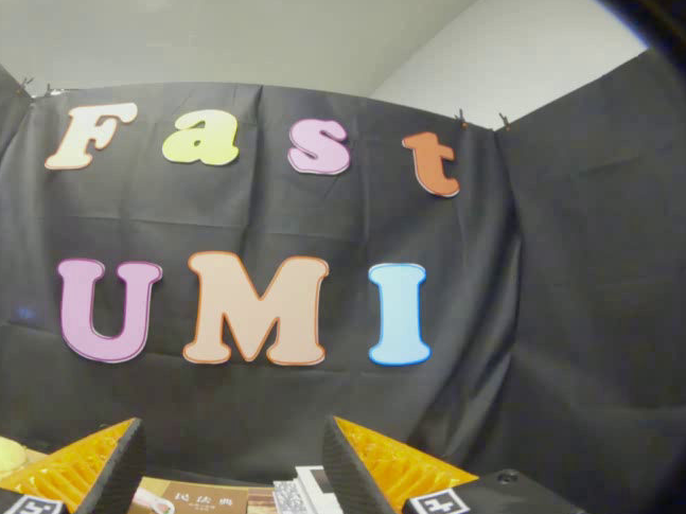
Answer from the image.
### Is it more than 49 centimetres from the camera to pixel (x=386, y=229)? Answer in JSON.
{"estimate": true}

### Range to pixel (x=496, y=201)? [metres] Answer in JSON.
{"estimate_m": 1.13}

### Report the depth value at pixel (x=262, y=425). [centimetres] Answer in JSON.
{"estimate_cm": 77}

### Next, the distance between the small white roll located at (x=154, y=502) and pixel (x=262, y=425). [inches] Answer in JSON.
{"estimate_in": 16}

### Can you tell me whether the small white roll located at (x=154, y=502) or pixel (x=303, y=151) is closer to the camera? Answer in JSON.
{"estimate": "small white roll located at (x=154, y=502)"}

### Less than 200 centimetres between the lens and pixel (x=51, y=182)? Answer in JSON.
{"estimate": true}

